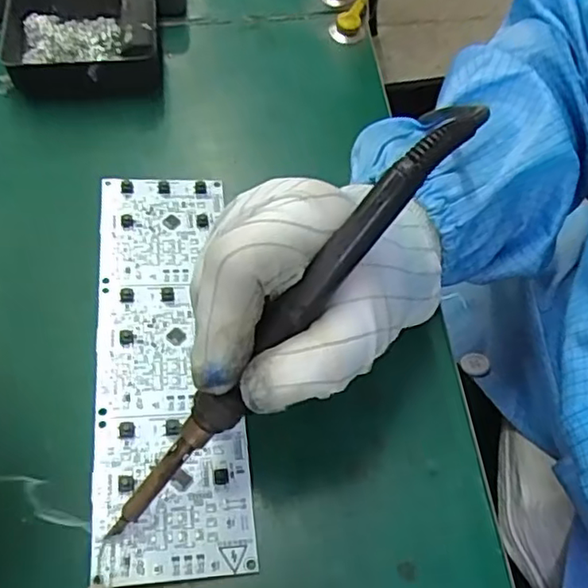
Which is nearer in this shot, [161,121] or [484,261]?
[484,261]

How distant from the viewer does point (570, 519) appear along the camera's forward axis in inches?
13.19

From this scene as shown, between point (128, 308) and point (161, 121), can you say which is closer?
point (128, 308)

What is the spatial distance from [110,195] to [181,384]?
12.2 centimetres

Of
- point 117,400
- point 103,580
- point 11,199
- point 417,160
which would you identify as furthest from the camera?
point 11,199

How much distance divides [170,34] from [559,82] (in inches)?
9.94

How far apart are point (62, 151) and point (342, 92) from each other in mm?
182

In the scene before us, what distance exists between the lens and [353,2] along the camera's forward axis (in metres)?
0.433

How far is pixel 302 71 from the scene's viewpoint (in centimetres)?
41.5

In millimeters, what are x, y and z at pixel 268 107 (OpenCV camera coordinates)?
(-17, -121, 398)

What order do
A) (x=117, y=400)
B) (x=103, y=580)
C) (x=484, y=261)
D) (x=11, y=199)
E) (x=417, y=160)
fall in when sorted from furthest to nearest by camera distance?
1. (x=11, y=199)
2. (x=484, y=261)
3. (x=117, y=400)
4. (x=103, y=580)
5. (x=417, y=160)

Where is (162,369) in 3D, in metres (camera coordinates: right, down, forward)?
(-0.063, 0.036, 0.285)

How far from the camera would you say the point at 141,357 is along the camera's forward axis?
286 millimetres

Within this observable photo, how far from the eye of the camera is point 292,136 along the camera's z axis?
1.260 ft

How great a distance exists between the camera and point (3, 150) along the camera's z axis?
1.201ft

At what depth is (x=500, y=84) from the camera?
30.9 cm

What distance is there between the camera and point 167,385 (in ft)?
0.919

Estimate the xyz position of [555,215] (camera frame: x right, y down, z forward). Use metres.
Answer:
(0.129, -0.038, 0.304)

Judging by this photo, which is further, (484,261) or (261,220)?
(484,261)

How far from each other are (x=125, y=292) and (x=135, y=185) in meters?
0.071

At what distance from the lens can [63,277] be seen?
0.365 meters

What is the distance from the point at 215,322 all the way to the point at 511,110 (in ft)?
0.649

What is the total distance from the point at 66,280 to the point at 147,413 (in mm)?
134
